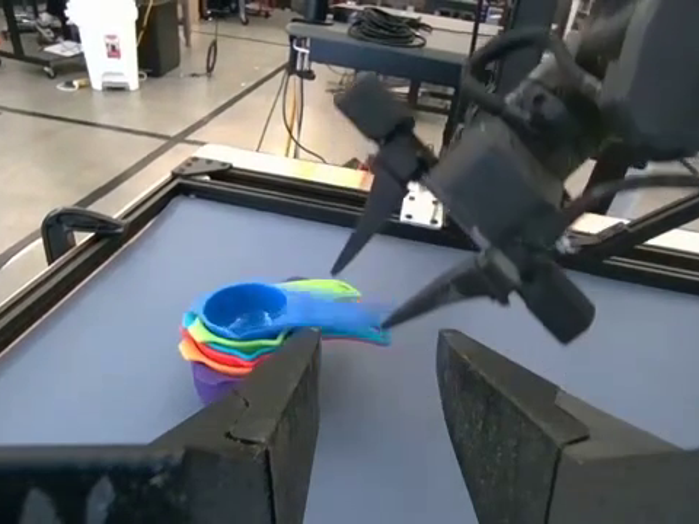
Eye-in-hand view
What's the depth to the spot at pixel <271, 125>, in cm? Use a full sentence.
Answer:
From the lens, the spot at pixel <271, 125> is about 330.4 cm away.
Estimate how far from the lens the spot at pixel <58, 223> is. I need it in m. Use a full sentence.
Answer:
From where the picture was taken, the spot at pixel <58, 223> is about 0.458 m away.
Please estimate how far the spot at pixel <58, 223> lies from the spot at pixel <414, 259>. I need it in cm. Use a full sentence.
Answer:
The actual distance between the spot at pixel <58, 223> and the spot at pixel <414, 259> is close to 37.0 cm.
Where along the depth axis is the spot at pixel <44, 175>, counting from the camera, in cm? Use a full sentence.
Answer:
In this image, the depth of the spot at pixel <44, 175> is roughly 234.6 cm.
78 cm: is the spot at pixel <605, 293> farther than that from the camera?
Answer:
no
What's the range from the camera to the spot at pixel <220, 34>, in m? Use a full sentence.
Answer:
From where the picture was taken, the spot at pixel <220, 34> is about 5.339 m away.
